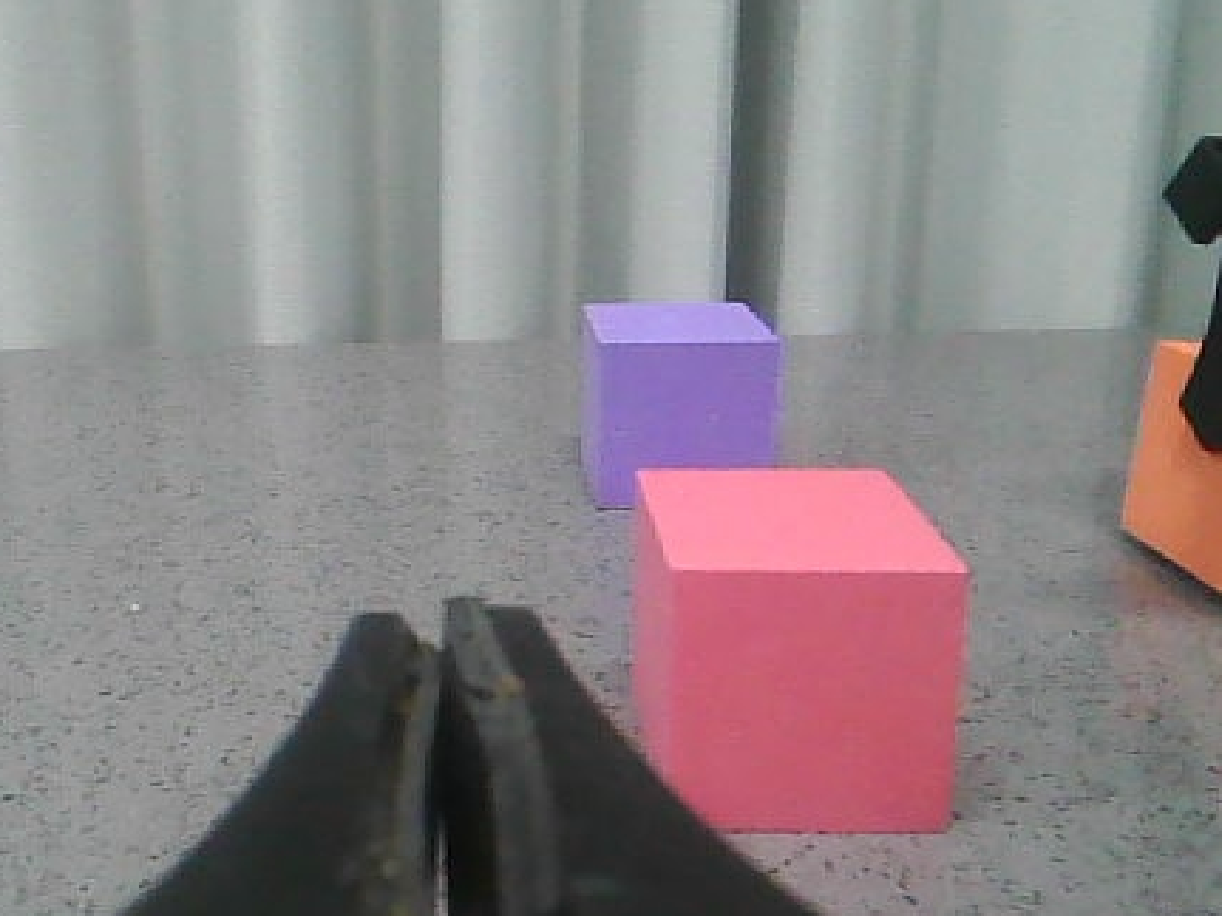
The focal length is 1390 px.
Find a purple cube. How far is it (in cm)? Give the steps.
Location: (681, 375)
Edge pixels: (582, 405), (778, 405)
Apparent size = 778 - 582 = 196 px
Actual size ≈ 6.6 cm
Distance from the camera = focal length · actual size / apparent size = 1390 · 6.6 / 196 = 46.8 cm
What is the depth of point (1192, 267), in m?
0.754
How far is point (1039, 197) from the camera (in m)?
0.719
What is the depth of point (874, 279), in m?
0.740
